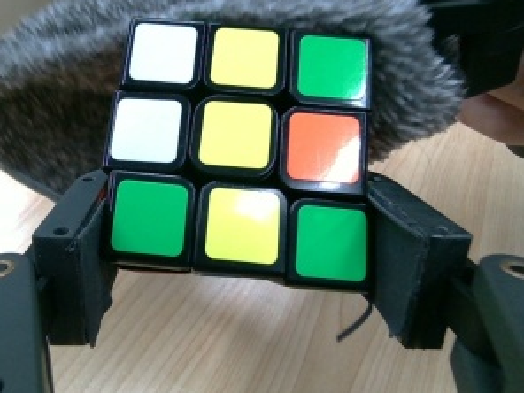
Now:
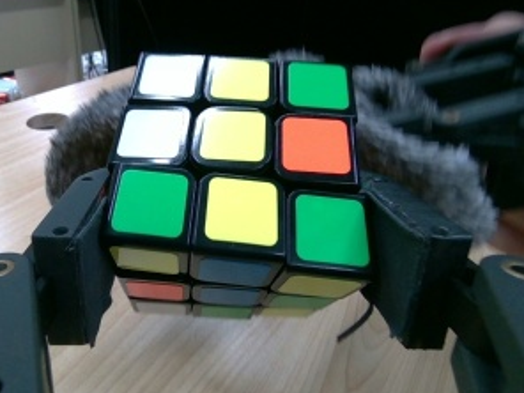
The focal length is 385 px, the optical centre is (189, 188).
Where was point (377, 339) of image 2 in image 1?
hidden
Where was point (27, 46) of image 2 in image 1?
[2, 10]
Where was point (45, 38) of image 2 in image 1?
out of view
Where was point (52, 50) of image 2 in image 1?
[29, 10]
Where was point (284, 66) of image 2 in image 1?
moved
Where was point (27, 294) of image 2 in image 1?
on the gripper
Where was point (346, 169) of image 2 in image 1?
moved
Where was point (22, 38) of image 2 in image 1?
out of view
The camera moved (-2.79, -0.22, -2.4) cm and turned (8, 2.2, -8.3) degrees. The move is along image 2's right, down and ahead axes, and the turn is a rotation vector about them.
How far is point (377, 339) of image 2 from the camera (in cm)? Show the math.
Same point in image 1: hidden, so can't triangulate
Estimated depth ≈ 22.0 cm
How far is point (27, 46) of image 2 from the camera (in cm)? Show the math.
Same point in image 1: (2, 10)
Lens distortion: small
Without the rotation = (2, 10) rotated by (-8, -2.2, 8.3) degrees = (18, 44)
Parallax in x = 18 − 27 = -9 px, too small to triangulate
Estimated depth ≈ 160.5 cm
